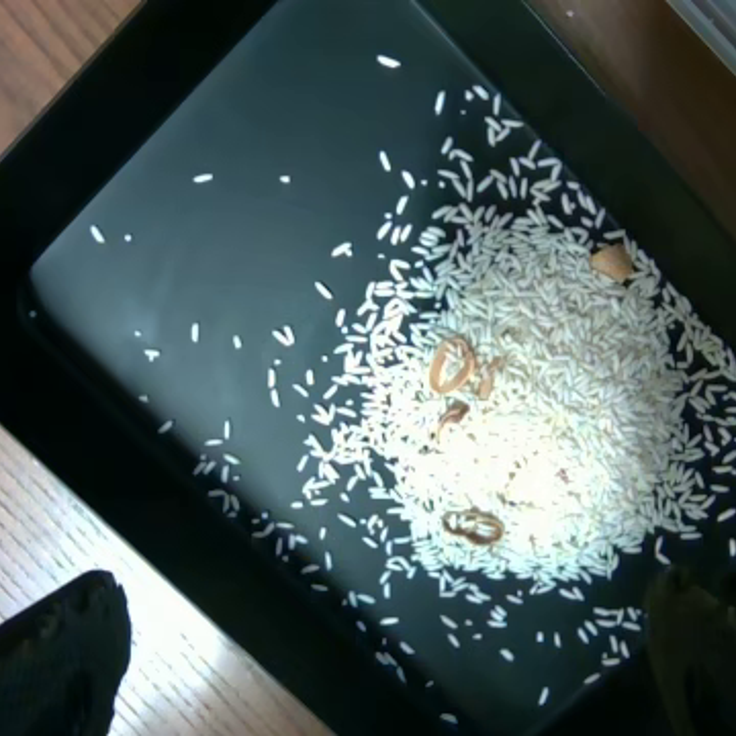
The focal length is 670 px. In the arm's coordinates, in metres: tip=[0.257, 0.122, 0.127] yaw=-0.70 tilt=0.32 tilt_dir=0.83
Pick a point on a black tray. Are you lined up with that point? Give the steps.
Black tray: pixel (52, 366)
Going straight down, the gripper lands at: (373, 414)
Offset right in the picture ≈ -0.109 m
Offset up in the picture ≈ 0.015 m
Picture right, in the arm's axes = (cos(yaw), sin(yaw)) = (cos(-0.70), sin(-0.70)) = (0.765, -0.644)
Picture up, in the arm's axes = (-sin(yaw), cos(yaw)) = (0.644, 0.765)
Move = offset right × picture right + offset up × picture up = -0.109 × (0.765, -0.644) + 0.015 × (0.644, 0.765) = (-0.074, 0.082) m
New position = tip + move = (0.257, 0.122) + (-0.074, 0.082) = (0.183, 0.204) m
Length of the move = √((-0.074)² + 0.082²) = 0.110 m
Lined up (within 0.02 m)? 0.110 ≥ 0.02, so no
